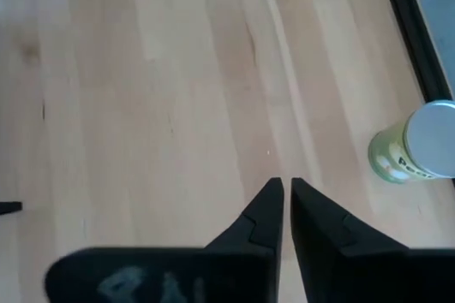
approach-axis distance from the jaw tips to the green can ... 12.8cm
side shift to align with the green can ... right: 13.8cm
